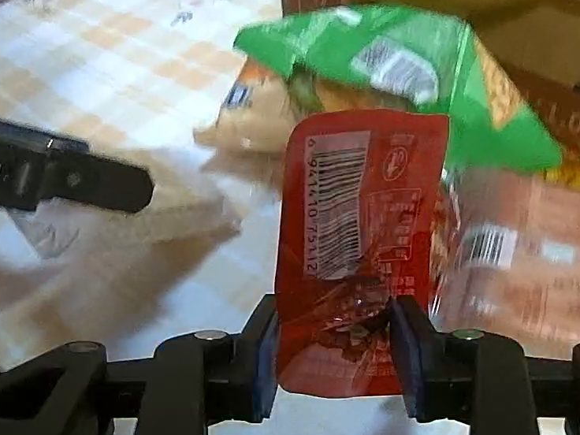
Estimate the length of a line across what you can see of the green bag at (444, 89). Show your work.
True span ≈ 14.1 cm
Edges: (277, 20), (548, 133)
Apparent span = √((548 - 277)² + (133 - 20)²) = 294 px
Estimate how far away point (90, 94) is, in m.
0.38
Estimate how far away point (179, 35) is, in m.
0.43
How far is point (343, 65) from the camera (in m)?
0.24
